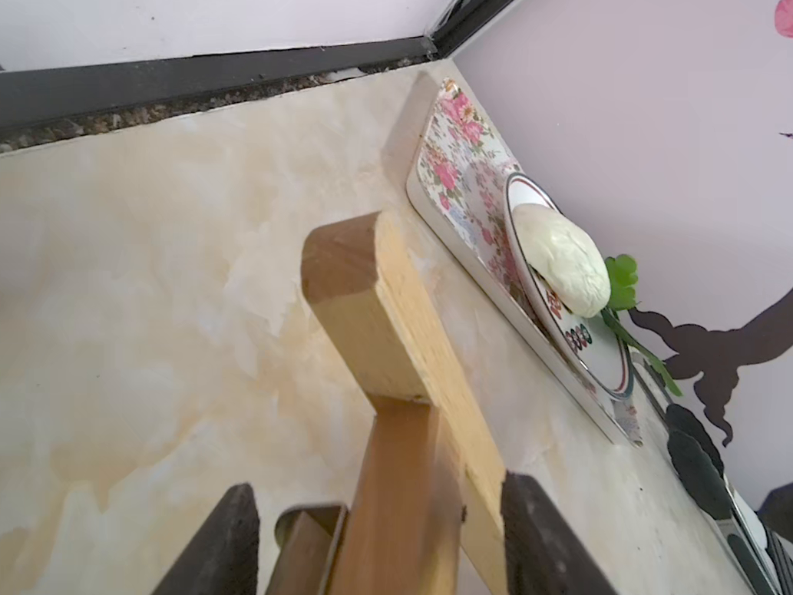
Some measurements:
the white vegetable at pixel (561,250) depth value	17in
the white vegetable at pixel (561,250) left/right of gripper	right
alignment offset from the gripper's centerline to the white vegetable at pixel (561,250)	right by 6in and down by 5in
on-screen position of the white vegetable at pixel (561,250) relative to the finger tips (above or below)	above
